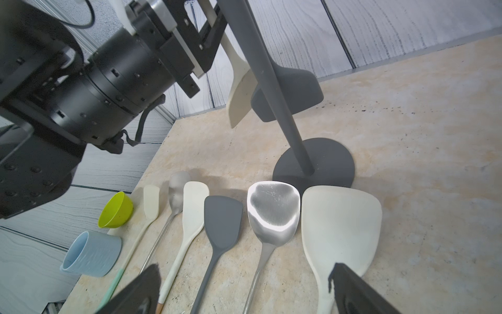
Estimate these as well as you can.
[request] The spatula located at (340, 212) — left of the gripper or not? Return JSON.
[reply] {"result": false}
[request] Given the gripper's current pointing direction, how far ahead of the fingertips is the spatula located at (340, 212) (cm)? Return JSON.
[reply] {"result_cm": 10.8}
